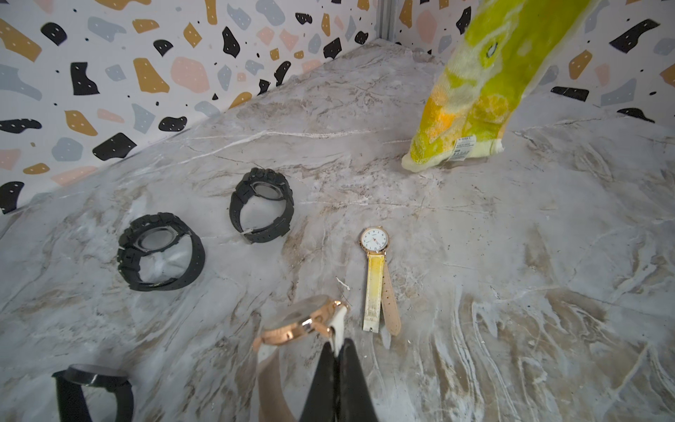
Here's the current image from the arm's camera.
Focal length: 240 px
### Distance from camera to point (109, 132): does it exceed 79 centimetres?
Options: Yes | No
No

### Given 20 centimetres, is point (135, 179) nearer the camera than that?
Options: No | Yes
No

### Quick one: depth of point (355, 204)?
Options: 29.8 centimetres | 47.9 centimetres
29.8 centimetres

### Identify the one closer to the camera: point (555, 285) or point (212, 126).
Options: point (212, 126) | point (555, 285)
point (555, 285)

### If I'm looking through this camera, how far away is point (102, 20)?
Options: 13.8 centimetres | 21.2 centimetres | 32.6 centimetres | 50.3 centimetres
32.6 centimetres

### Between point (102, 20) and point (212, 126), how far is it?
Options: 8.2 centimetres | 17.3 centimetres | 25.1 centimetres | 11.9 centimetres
17.3 centimetres

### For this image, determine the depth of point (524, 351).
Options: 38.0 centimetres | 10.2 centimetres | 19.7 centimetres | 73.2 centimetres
19.7 centimetres

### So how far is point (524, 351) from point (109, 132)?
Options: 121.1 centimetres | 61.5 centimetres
61.5 centimetres

